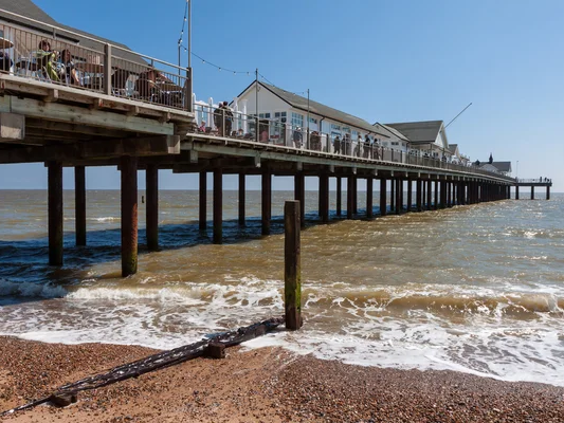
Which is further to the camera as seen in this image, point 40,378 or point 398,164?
point 398,164

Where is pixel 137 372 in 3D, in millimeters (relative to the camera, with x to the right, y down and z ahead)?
(-1803, 2006, 6204)

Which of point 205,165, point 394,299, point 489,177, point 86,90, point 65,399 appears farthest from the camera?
point 489,177

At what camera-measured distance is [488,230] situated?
1190 inches

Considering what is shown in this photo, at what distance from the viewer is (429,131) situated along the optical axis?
61160mm

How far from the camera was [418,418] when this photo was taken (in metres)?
5.32

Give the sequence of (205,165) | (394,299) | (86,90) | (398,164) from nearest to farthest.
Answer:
(86,90) → (394,299) → (205,165) → (398,164)

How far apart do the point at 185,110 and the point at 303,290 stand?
5233mm

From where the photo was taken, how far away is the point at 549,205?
259ft

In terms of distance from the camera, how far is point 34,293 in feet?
37.9

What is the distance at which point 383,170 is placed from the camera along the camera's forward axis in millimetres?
33816

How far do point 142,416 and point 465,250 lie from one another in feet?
59.2

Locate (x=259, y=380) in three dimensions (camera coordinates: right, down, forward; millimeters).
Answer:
(-279, 2110, 6273)

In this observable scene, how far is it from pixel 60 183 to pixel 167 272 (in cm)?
433

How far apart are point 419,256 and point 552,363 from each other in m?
11.4

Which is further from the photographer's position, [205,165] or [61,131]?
[205,165]

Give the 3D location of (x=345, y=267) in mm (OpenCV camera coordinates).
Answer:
(2005, 1756, 15924)

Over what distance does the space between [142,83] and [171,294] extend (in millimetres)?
4824

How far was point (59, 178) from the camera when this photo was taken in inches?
596

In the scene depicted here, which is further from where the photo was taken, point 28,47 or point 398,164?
point 398,164

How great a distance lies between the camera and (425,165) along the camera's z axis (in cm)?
3970

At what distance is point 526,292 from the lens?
1236 cm

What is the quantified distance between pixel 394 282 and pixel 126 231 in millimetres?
7197
